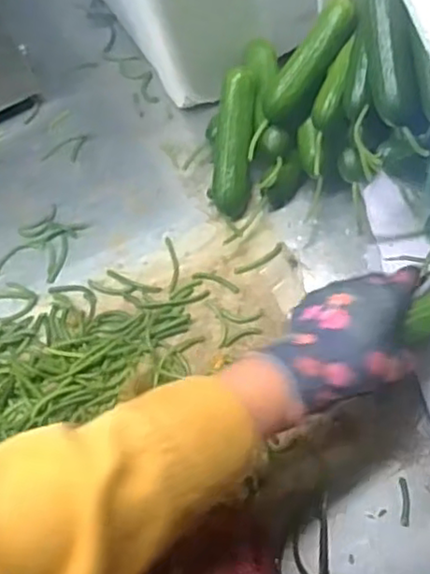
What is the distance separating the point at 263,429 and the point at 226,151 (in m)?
0.281

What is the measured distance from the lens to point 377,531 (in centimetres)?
46.0

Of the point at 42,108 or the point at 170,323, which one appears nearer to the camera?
the point at 170,323

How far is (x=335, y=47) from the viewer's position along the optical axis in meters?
0.511

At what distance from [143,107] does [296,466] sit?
0.379m

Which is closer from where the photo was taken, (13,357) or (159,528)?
(159,528)

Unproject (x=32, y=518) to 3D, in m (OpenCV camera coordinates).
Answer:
(-0.080, 0.103, 0.302)

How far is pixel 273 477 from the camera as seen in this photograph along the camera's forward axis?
481 millimetres

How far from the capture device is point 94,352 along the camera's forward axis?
0.535 meters

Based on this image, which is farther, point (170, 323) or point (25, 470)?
point (170, 323)

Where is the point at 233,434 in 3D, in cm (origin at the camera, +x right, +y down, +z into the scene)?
(1.0, 8.0, 35.3)

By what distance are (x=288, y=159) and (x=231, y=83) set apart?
0.265 ft

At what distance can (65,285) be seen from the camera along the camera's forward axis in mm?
576

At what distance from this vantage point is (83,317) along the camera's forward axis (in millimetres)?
558

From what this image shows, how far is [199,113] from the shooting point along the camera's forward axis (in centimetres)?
65.4

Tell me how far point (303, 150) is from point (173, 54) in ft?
0.455

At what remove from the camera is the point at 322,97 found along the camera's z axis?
51.1 cm

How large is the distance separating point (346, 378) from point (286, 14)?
36.1 cm

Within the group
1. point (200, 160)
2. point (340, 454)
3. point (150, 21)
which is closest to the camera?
point (340, 454)

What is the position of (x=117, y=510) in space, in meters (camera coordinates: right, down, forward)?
(-0.045, 0.105, 0.312)

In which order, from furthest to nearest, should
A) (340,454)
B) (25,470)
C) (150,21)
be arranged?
(150,21) → (340,454) → (25,470)

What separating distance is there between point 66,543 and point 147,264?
0.301m

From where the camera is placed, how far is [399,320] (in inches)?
16.83
